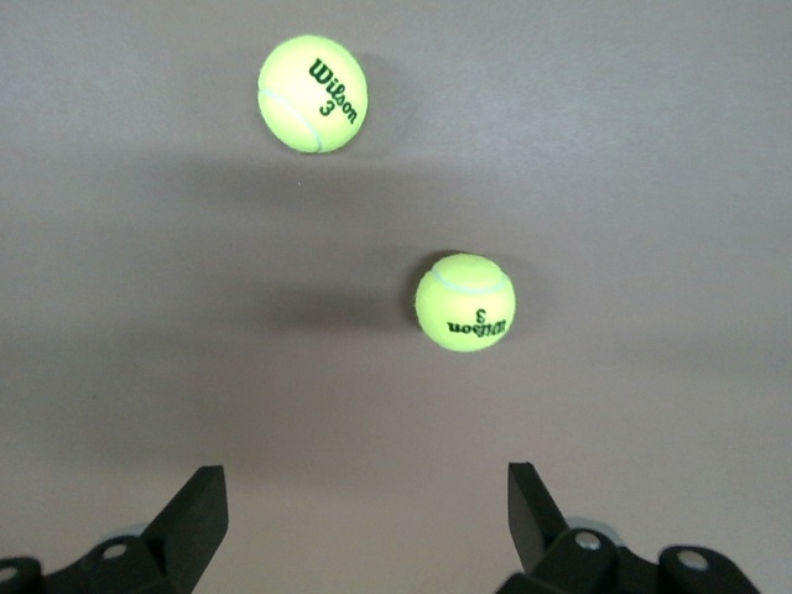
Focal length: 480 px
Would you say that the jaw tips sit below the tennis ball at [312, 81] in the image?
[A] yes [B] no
A

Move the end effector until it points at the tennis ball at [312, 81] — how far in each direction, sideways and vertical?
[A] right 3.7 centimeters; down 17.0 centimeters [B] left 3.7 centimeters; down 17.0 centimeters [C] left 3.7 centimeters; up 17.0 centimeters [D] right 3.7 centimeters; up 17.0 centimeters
C

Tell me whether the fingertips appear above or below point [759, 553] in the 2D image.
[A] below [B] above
B

